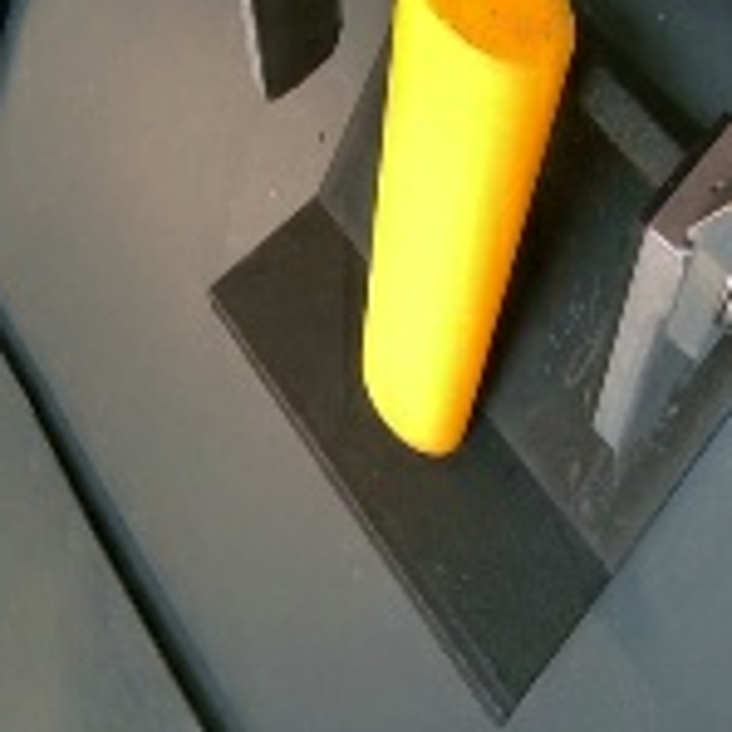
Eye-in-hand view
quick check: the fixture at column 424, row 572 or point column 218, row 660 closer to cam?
the fixture at column 424, row 572
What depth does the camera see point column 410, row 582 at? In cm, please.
approx. 19.3 centimeters
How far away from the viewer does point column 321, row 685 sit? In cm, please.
approx. 26.4 centimeters
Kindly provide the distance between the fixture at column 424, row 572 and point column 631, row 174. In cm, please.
approx. 8.9 centimeters
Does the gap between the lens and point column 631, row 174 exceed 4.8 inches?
yes
